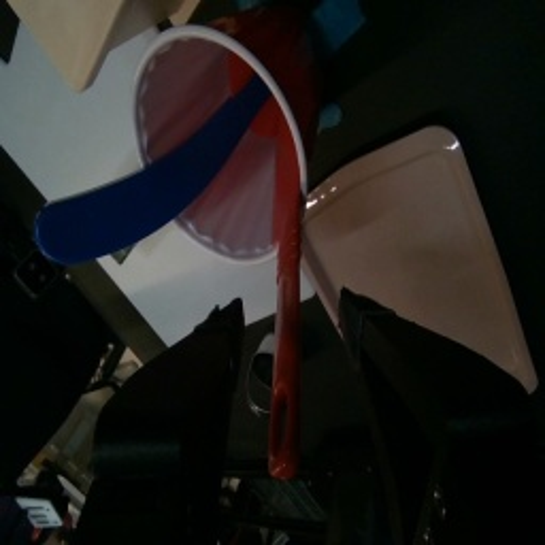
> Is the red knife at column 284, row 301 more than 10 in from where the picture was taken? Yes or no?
No
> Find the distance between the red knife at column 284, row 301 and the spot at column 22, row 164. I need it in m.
It comes to 0.425 m.
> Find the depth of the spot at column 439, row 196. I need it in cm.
24.7 cm or so.
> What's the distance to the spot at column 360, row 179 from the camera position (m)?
Somewhere near 0.262 m.
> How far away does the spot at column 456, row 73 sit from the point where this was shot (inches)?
The camera is 8.1 in from the spot at column 456, row 73.
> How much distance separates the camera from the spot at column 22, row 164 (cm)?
Somewhere near 40.7 cm.
